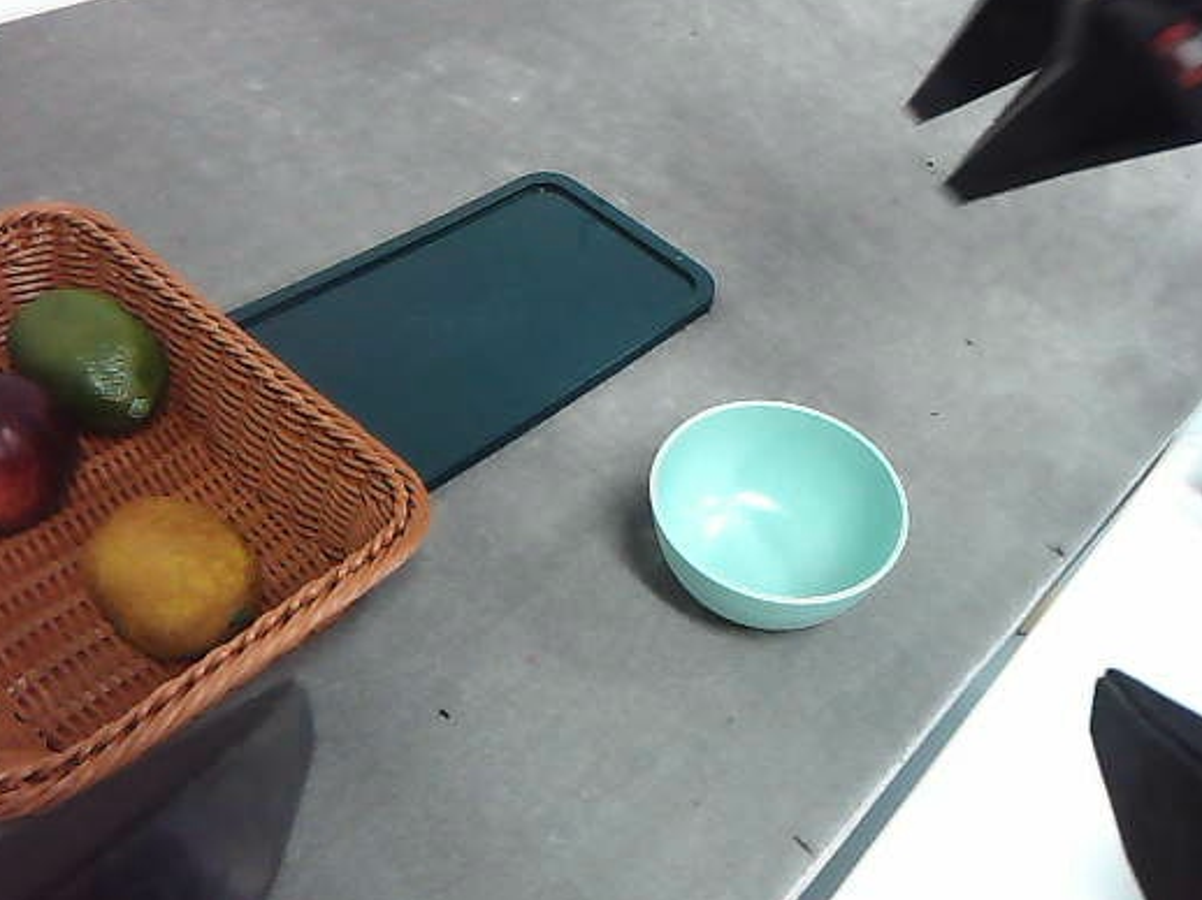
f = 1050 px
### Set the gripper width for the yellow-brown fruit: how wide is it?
The yellow-brown fruit has a width of 5.0 cm.

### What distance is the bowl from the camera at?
Relative to the camera, the bowl sits at a depth of 53.4 cm.

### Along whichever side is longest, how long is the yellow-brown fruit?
The estimated length of the yellow-brown fruit is 7.4 cm.

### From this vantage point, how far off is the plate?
The depth of the plate is 61.2 cm.

